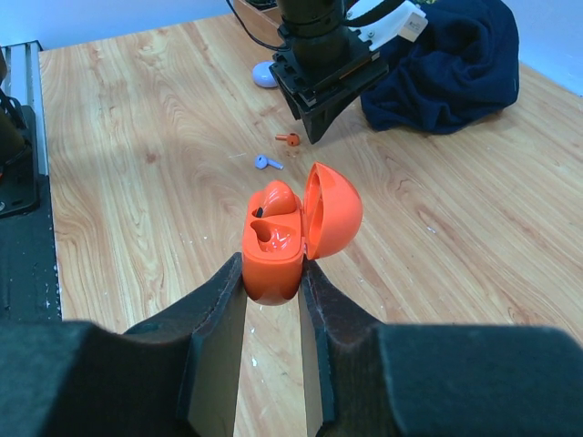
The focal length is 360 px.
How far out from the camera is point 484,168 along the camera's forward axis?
420mm

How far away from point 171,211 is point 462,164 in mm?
343

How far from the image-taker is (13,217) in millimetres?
372

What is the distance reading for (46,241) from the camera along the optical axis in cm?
35.4

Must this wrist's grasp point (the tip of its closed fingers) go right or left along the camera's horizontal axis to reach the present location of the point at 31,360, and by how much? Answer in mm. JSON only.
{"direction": "left", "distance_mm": 17}

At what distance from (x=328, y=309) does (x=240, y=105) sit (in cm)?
45.3

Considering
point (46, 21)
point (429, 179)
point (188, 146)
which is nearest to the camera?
point (429, 179)

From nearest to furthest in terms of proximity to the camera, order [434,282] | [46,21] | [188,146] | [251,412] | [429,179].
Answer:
[251,412]
[434,282]
[429,179]
[188,146]
[46,21]

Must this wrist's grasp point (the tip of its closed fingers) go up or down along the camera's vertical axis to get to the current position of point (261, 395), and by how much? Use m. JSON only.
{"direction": "down", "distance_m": 0.117}

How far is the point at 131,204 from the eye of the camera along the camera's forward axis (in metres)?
0.385

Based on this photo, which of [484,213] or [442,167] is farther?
[442,167]

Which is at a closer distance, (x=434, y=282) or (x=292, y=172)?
(x=434, y=282)

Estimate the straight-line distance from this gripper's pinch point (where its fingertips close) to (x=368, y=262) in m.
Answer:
0.210

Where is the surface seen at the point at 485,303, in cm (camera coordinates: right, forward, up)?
(17.5, 31.4, -7.8)

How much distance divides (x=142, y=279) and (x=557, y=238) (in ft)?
1.354

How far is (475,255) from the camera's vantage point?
0.345 m

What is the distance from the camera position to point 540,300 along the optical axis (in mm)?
316

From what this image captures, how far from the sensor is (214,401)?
79 millimetres

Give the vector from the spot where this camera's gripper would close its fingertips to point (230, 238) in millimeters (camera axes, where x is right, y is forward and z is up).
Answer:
(-53, 208, -3)

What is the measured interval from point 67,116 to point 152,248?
274 millimetres

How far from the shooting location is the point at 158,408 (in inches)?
2.11

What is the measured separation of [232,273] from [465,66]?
0.425 metres

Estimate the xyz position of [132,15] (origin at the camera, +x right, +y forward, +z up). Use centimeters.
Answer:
(-28.4, 63.6, 36.5)

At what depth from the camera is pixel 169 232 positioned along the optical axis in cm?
36.2

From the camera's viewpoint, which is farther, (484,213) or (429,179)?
(429,179)

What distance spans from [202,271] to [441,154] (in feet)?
1.034

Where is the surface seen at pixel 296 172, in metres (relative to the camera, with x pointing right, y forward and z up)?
(0.009, 0.416, 0.051)
